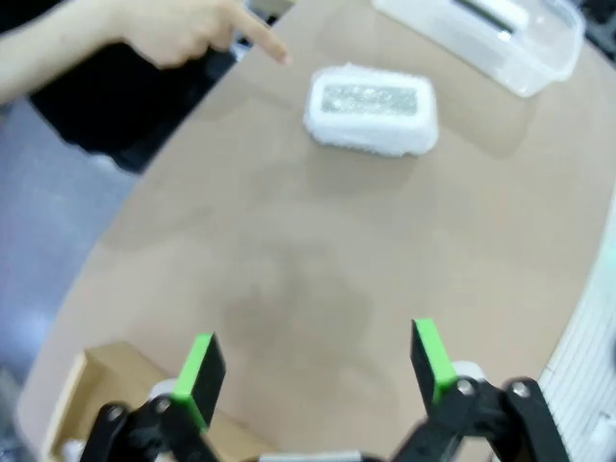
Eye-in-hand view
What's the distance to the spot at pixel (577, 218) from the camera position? 0.409 m from the camera.
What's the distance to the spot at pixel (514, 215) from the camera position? 0.411 m from the camera.
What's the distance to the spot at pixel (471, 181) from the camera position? 0.418 m from the camera.
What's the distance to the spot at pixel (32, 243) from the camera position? 1.329 m from the camera.
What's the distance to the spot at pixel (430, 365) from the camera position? 0.107 m from the camera.
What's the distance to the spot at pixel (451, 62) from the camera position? 0.449 m from the camera.
